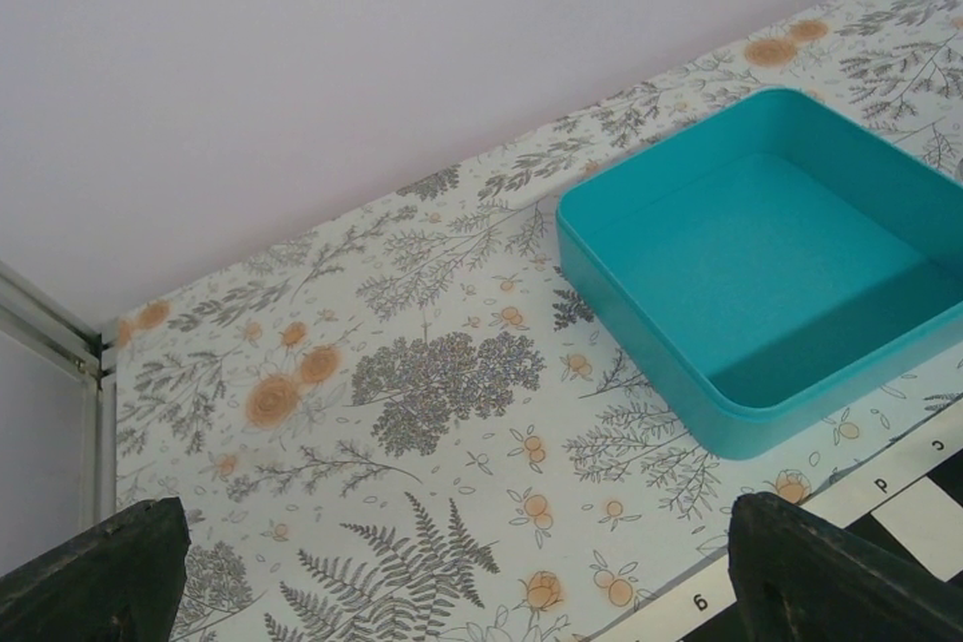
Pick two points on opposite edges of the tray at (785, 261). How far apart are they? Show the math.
Real size ≈ 19.6 cm
Edge pixels: (622, 346), (934, 170)
Size in the image = √((934 - 622)² + (346 - 170)²) = 358 px
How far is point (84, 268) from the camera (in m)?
0.47
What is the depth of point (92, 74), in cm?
37.3
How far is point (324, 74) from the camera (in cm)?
42.7
